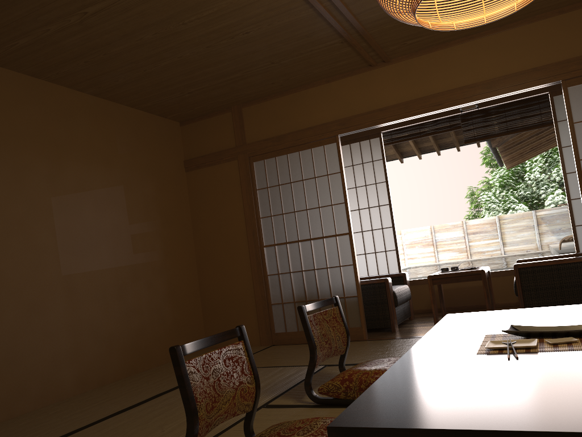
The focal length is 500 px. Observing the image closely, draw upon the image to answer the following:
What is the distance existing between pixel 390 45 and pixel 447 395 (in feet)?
11.5

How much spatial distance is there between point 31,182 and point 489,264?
7355mm

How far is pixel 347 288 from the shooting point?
303 inches

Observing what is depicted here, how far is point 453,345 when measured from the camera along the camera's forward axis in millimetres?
2107

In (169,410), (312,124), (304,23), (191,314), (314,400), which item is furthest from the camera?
(191,314)

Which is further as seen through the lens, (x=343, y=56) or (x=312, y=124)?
(x=312, y=124)

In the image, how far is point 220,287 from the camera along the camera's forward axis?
5.35 m

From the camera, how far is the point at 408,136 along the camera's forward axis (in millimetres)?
6245

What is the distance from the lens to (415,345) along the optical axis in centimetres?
222

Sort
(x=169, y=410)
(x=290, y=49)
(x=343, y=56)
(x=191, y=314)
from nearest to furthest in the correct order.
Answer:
(x=169, y=410) → (x=290, y=49) → (x=343, y=56) → (x=191, y=314)

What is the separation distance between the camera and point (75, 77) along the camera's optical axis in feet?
13.3

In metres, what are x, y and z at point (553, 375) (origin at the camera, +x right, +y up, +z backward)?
(0.77, -0.43, -1.49)

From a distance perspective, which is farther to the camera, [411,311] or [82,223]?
[411,311]

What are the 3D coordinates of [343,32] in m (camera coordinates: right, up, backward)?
(0.40, 1.50, -3.84)

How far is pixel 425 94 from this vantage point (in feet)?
14.5

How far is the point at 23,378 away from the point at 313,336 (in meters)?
2.16

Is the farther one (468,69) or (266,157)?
(266,157)

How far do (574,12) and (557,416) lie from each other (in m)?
3.84

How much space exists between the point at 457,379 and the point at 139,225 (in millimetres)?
3789

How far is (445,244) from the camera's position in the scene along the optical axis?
1187 cm

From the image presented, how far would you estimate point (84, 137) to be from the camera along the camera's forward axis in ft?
14.2

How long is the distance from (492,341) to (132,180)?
3728mm

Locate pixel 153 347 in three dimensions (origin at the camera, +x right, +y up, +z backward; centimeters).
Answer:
(-128, -111, -471)
